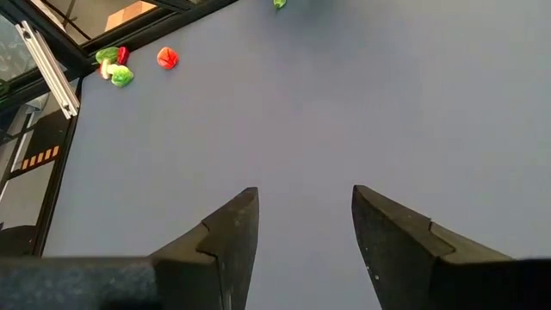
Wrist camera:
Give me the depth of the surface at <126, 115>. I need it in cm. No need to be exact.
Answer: 39 cm or so.
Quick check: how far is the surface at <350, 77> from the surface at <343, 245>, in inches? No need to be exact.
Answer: I'd say 7 in.
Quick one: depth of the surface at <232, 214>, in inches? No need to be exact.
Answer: Approximately 3 in.
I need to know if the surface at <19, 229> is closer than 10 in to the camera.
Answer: no
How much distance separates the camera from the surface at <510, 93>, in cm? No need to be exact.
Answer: 23 cm from the camera.
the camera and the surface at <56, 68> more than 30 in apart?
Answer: no
